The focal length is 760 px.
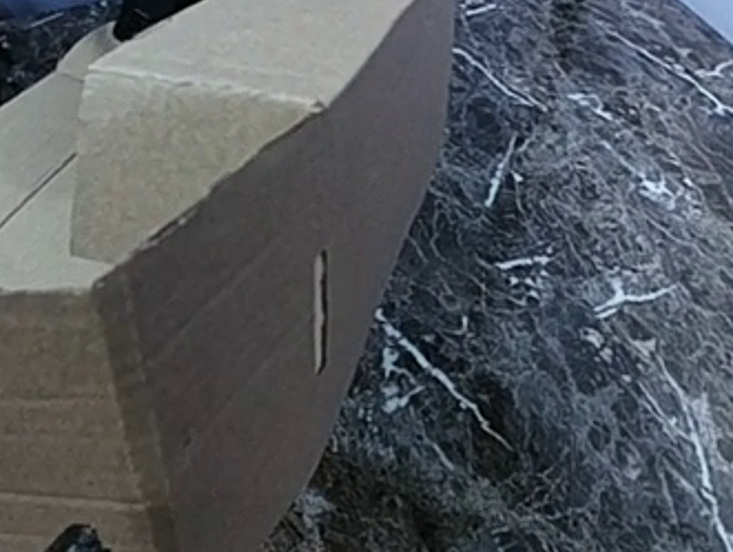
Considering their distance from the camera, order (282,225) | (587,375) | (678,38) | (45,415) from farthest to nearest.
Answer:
1. (678,38)
2. (587,375)
3. (282,225)
4. (45,415)

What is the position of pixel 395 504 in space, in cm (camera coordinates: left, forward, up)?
(-1.6, 38.5, -11.9)

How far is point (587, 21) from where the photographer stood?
708 millimetres

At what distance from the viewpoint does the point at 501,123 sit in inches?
23.28

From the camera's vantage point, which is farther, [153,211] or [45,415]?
[153,211]

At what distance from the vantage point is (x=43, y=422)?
0.316 ft

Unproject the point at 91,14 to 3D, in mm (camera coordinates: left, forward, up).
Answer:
(257, 650, 243)

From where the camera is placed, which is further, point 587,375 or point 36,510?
point 587,375

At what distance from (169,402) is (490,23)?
25.81 inches

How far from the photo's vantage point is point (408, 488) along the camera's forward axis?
391 mm

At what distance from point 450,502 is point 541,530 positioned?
0.167 feet

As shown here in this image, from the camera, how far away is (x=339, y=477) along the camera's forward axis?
39.0 centimetres

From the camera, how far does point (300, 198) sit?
13.5cm

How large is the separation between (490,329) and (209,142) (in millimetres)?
350

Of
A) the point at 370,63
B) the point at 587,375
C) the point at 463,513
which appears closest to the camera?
the point at 370,63

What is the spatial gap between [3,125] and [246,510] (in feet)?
0.731

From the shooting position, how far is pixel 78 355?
8.9 centimetres

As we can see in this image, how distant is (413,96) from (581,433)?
27.6cm

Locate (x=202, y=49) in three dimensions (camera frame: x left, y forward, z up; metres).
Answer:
(0.033, 0.145, 0.045)

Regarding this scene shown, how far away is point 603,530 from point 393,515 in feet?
0.374

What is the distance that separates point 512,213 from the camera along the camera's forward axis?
1.729ft

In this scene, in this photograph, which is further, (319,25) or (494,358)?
(494,358)

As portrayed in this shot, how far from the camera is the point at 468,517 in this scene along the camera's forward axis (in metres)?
0.384
